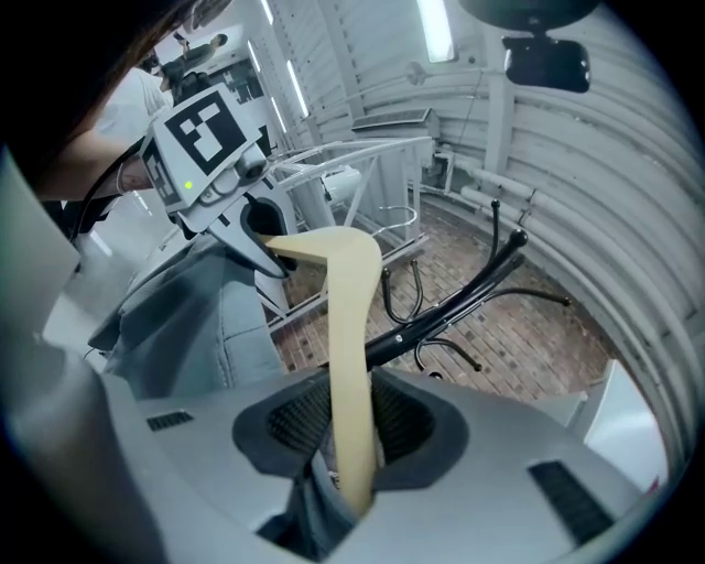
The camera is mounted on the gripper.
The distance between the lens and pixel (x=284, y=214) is 17.0 cm.
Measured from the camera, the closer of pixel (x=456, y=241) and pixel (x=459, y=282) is pixel (x=459, y=282).
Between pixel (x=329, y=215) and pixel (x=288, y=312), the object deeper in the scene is pixel (x=288, y=312).
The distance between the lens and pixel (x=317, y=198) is 66.0 cm.
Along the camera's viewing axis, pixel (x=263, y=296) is 74.1 cm out.
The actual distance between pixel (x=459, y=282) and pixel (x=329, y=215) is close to 78.1 cm.
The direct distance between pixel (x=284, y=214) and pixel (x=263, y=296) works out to 68.6 cm.
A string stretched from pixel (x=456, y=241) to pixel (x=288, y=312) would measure 118.2 cm.
